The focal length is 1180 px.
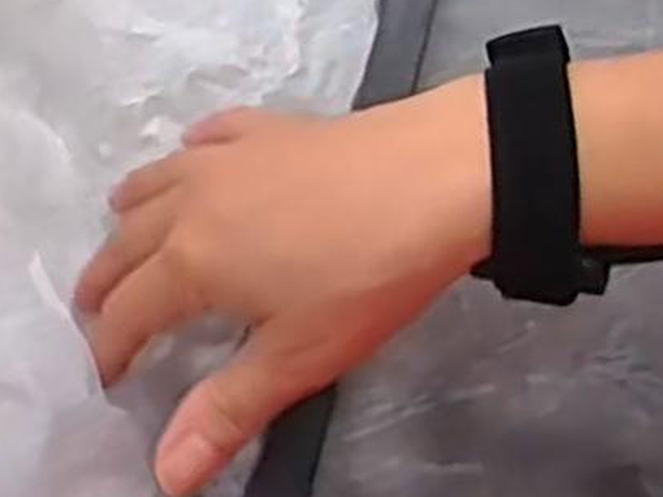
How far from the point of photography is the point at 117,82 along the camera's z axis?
0.42 metres

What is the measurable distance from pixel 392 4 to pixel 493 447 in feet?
0.55

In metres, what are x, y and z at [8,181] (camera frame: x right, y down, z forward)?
(-0.113, -0.024, 0.410)

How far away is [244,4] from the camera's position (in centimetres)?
43.3

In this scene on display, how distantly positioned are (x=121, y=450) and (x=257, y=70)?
0.15 meters

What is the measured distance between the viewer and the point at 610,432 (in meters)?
0.45

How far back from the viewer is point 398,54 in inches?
15.70

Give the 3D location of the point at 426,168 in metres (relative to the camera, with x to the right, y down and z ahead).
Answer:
(0.024, -0.021, 0.303)

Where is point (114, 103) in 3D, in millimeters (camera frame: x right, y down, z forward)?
(-79, -53, 425)

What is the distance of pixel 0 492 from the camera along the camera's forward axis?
0.33m

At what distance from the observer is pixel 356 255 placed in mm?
304

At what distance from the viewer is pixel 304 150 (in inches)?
12.81

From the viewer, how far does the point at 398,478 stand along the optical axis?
44.7 cm

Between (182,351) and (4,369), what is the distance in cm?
8.4

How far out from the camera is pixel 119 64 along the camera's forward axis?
1.386ft
